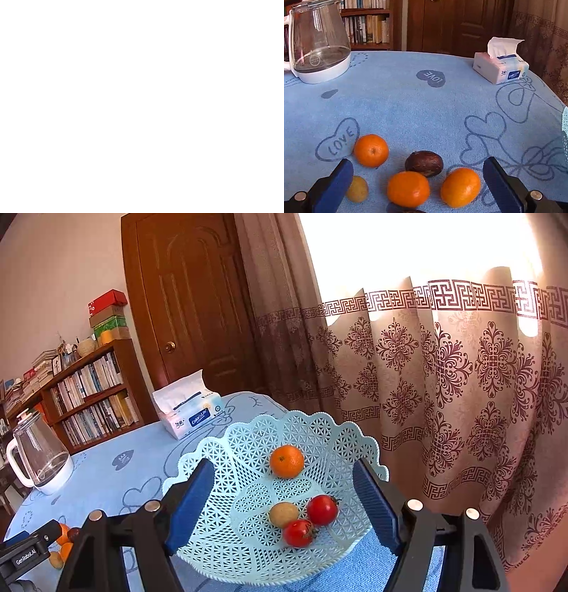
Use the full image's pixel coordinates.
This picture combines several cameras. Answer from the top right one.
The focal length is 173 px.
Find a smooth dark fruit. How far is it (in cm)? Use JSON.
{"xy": [424, 163], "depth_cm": 16.8}
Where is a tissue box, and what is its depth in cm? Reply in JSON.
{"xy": [502, 66], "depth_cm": 34.7}
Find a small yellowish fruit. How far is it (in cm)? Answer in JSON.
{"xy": [358, 189], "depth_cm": 15.1}
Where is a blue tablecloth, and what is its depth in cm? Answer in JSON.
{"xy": [420, 105], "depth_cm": 29.1}
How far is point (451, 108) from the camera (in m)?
0.29
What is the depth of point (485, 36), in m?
1.22
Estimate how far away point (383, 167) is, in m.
0.20
